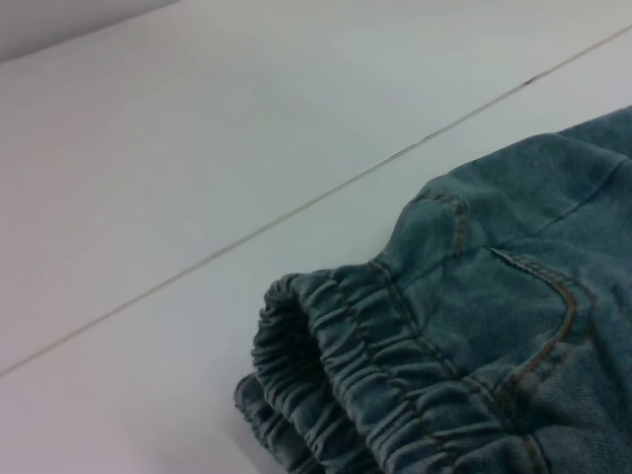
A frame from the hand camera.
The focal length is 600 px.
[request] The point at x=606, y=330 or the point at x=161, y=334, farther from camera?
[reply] The point at x=161, y=334 is more distant.
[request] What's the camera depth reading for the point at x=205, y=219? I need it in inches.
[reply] Close to 14.8in.
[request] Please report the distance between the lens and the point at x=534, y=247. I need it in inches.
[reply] I'd estimate 11.3in.
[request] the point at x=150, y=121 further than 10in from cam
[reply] Yes.
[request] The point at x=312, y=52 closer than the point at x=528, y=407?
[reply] No.
